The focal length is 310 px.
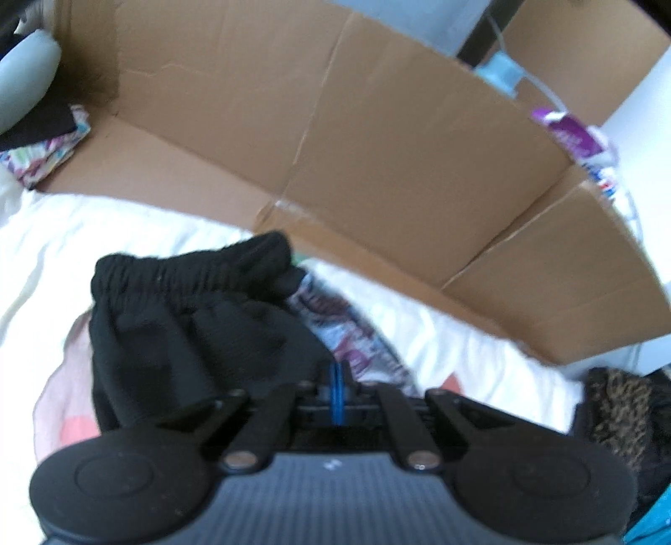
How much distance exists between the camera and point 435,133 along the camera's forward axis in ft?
0.762

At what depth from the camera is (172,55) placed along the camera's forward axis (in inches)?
8.92

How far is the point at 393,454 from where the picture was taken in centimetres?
6.1

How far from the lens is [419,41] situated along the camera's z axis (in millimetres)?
175

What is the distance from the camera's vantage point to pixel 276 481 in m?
0.052

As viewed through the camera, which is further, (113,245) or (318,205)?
(318,205)

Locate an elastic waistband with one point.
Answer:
(175, 273)

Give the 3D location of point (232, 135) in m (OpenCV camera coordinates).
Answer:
(-0.108, -0.170, 0.295)

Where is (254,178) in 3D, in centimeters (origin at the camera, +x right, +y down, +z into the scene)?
(-8.5, -12.4, 31.8)

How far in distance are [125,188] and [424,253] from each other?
1.106ft

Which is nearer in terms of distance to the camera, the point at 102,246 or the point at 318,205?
the point at 102,246

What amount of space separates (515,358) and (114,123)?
0.579 metres

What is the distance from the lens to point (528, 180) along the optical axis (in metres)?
0.220

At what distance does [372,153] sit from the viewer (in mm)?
271

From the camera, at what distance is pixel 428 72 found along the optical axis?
194mm

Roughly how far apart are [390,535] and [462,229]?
30.8cm

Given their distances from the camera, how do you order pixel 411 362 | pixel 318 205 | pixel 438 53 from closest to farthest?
pixel 438 53 → pixel 411 362 → pixel 318 205

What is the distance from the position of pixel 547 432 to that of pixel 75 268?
0.294 metres
